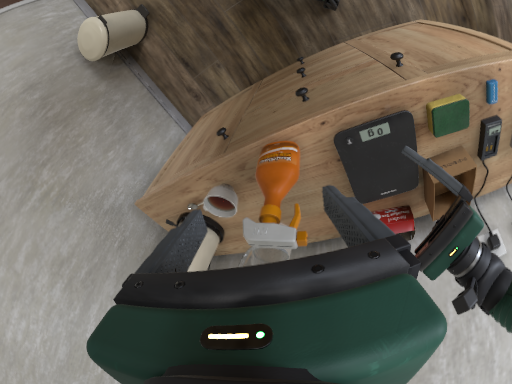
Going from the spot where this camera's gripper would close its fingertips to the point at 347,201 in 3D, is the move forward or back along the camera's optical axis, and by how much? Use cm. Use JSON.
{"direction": "back", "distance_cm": 5.2}

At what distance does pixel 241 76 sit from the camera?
41.34 inches

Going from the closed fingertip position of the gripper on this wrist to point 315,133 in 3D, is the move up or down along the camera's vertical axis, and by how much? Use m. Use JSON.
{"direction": "up", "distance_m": 0.131}

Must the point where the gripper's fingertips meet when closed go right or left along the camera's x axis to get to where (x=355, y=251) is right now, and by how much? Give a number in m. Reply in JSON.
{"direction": "right", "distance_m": 0.030}

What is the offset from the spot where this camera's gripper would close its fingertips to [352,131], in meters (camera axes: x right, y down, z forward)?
(0.173, -0.128, 0.159)

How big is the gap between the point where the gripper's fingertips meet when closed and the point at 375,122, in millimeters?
287

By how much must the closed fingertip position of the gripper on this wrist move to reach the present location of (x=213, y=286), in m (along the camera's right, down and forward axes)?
(-0.021, 0.016, -0.119)

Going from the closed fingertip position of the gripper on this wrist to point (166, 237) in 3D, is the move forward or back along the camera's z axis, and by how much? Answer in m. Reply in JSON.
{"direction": "back", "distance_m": 0.046}

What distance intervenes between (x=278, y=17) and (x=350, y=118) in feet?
2.778

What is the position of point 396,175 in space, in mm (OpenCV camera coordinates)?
(314, -37, 389)

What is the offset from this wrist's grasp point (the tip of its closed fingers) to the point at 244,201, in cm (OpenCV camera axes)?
(-3.8, 1.0, 39.3)

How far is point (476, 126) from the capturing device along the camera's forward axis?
0.252 metres

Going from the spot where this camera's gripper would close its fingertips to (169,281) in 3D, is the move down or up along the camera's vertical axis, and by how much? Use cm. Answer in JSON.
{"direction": "down", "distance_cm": 1.9}

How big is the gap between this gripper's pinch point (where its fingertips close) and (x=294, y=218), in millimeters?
117

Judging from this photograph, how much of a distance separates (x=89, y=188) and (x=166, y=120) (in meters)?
0.677

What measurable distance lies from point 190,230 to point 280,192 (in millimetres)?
201

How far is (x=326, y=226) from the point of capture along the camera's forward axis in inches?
23.49

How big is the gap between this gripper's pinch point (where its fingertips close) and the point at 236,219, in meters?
0.477

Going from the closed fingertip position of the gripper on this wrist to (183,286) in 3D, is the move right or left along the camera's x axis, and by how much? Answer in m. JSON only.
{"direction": "left", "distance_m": 0.033}

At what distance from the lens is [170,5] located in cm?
74.5
